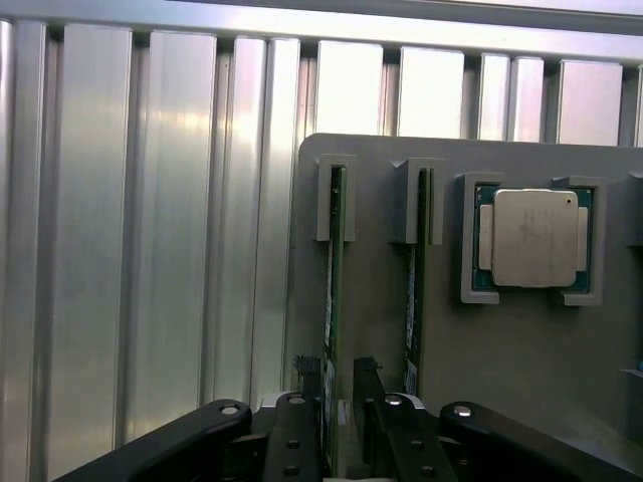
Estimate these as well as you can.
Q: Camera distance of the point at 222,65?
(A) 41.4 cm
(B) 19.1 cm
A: (B)
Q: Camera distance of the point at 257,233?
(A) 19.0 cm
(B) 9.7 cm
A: (A)
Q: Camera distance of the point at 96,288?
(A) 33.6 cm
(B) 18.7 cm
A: (B)
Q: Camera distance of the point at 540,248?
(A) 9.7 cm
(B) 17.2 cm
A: (B)
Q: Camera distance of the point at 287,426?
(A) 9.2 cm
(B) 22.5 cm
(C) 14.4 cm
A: (A)
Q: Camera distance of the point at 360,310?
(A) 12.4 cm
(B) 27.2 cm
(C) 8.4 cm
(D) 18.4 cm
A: (D)
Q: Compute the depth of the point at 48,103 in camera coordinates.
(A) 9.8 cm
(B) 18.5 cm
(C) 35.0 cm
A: (B)
